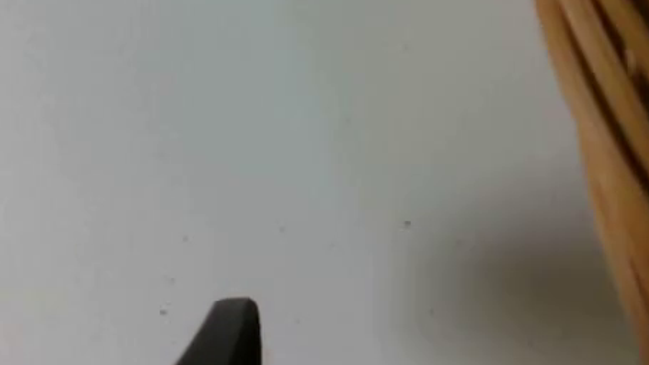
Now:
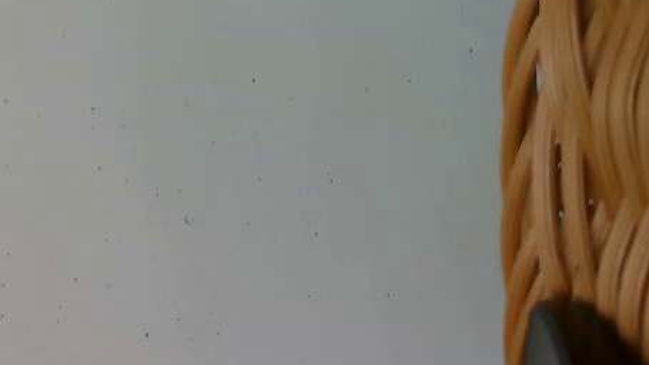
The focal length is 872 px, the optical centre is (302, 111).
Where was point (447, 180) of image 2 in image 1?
out of view
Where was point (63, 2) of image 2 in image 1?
[332, 56]
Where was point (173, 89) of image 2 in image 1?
[521, 164]
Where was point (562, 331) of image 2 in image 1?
on the gripper
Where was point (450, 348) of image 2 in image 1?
out of view
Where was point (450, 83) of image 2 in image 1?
out of view
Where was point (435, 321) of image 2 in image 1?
out of view
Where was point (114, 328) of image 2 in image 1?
out of view
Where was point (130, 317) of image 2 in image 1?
out of view
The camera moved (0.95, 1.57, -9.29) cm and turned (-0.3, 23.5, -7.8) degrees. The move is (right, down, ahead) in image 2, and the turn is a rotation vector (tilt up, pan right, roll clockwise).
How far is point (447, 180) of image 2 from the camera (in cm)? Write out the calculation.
Match in image 1: out of view, so can't triangulate
Depth by eye: about 28.1 cm
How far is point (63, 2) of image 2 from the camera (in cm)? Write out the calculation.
Match in image 1: (332, 56)
Lens distortion: small
Without the rotation = (332, 56) rotated by (0.3, -23.5, 7.8) degrees = (-32, 26)
Parallax in x = -32 - 63 = -95 px
Pixels from centre = -32 - 302 = -334 px
Depth = (focal length * move right - pixels from centre * move ahead) / parallax = (872 * 0.95 - (-334) * (-9.29)) / (-95) = (828.4 - 3102.86) / (-95) = -2274.46 / (-95) = 23.9 cm
